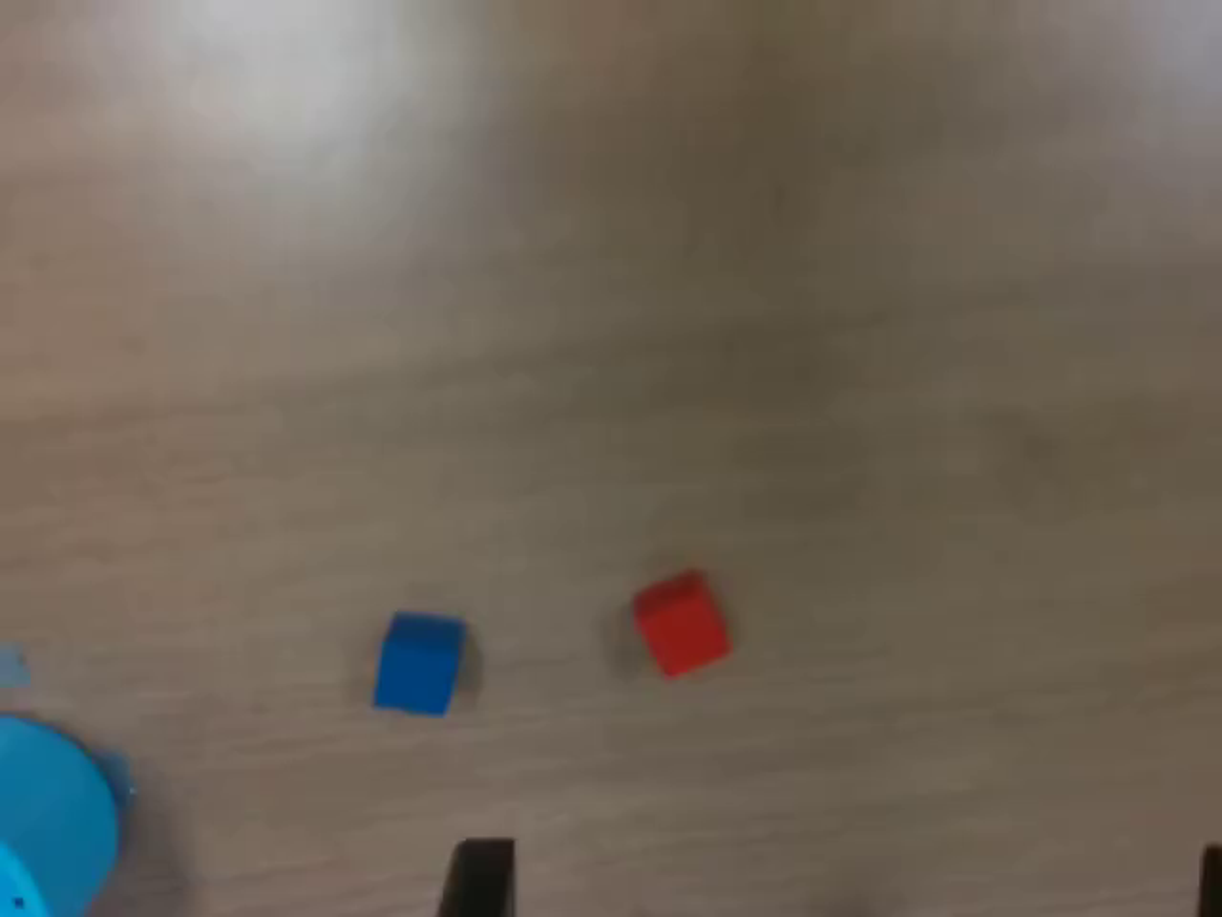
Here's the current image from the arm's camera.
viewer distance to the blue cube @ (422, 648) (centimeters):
39.5
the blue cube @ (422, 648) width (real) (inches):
1.0
